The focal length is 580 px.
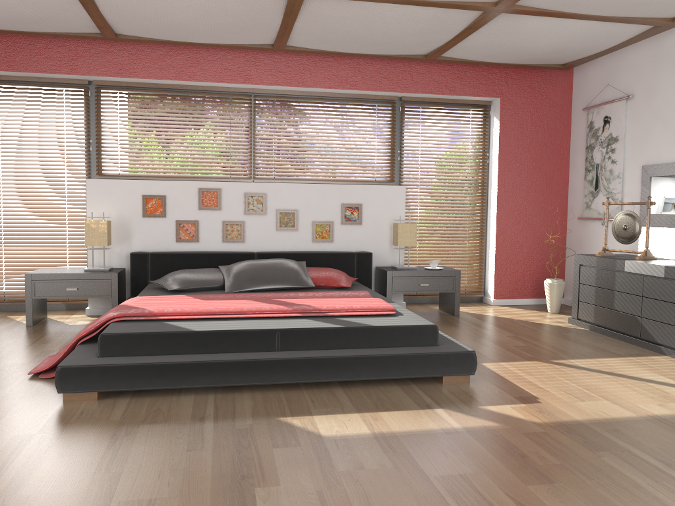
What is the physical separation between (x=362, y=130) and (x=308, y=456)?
13.4 feet

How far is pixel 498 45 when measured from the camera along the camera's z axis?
15.9ft

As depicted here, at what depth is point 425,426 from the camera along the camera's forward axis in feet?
8.56

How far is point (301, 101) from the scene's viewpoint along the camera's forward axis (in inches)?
223

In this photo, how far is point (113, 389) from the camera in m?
2.89

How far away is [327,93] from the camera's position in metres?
5.69

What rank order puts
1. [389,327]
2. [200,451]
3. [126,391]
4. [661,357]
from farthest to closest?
1. [661,357]
2. [389,327]
3. [126,391]
4. [200,451]

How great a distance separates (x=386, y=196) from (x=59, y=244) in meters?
3.08

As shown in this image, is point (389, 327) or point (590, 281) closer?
point (389, 327)

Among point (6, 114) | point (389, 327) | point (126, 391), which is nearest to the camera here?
point (126, 391)

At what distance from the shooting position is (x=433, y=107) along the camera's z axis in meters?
5.94

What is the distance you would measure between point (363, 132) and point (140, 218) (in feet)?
7.49

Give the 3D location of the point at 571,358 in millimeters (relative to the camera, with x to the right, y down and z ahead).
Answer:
(1547, 698, 3858)

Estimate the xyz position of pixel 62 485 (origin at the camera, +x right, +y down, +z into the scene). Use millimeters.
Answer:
(-947, 802, 2011)

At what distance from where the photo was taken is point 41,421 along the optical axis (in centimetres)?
260

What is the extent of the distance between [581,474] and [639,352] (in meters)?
2.26

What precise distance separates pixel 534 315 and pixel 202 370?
356 centimetres

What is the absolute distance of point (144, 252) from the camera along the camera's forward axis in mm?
5088

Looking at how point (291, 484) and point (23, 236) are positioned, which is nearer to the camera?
point (291, 484)

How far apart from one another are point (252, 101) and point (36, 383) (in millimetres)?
3367

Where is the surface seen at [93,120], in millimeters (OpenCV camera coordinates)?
(-2226, -1214, 5343)

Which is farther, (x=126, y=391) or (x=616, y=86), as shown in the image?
(x=616, y=86)

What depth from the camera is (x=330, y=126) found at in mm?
5725
